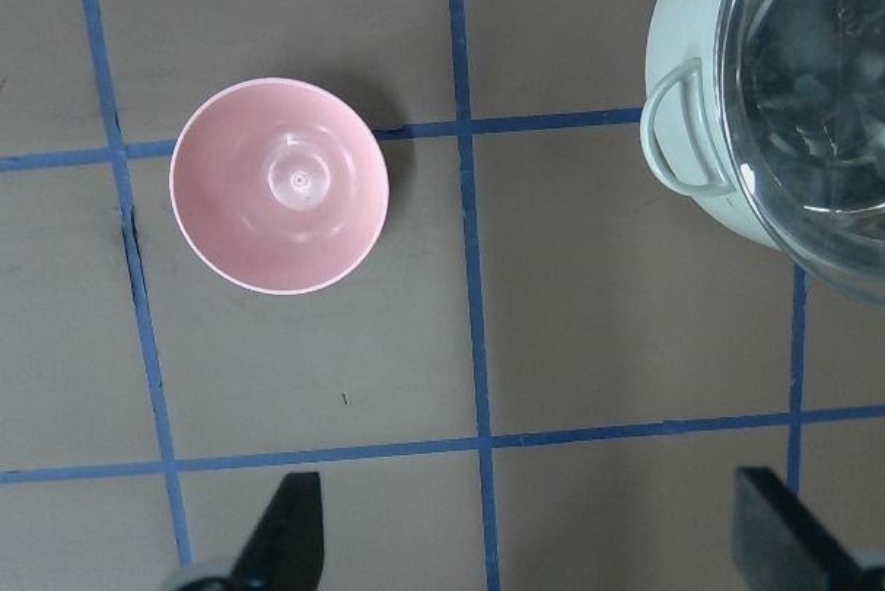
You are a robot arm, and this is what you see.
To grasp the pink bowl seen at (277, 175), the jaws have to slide left.
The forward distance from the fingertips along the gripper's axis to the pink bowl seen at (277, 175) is 31.1 centimeters.
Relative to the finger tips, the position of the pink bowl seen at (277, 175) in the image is higher.
